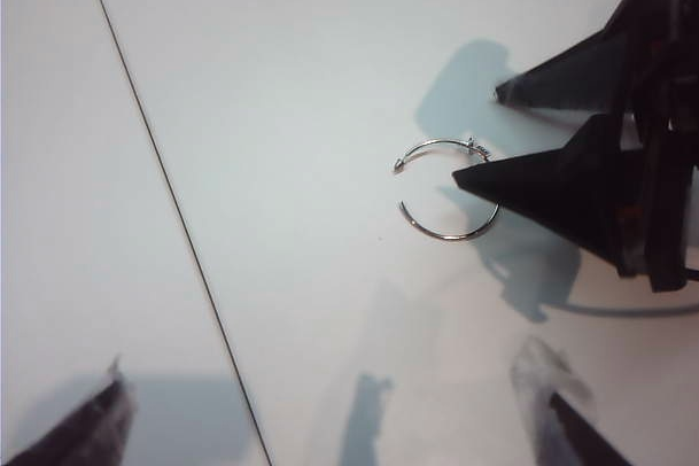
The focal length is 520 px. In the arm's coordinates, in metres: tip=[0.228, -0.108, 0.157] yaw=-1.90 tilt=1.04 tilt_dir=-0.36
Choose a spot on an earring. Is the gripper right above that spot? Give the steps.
Earring: at (443, 238)
Spot straight below the gripper: (332, 453)
Gap right in the picture ≈ 0.048 m
Gap up in the picture ≈ 0.095 m
Picture right, in the arm's axes = (cos(yaw), sin(yaw)) = (cos(-1.90), sin(-1.90)) = (-0.323, -0.946)
Picture up, in the arm's axes = (-sin(yaw), cos(yaw)) = (0.946, -0.323)
Move = gap right × picture right + gap up × picture up = 0.048 × (-0.323, -0.946) + 0.095 × (0.946, -0.323) = (0.074, -0.076) m
Target = tip + move = (0.228, -0.108) + (0.074, -0.076) = (0.302, -0.184) m
Length of the move = √(0.074² + (-0.076)²) = 0.106 m
Lined up (within 0.02 m)? 0.106 ≥ 0.02, so no
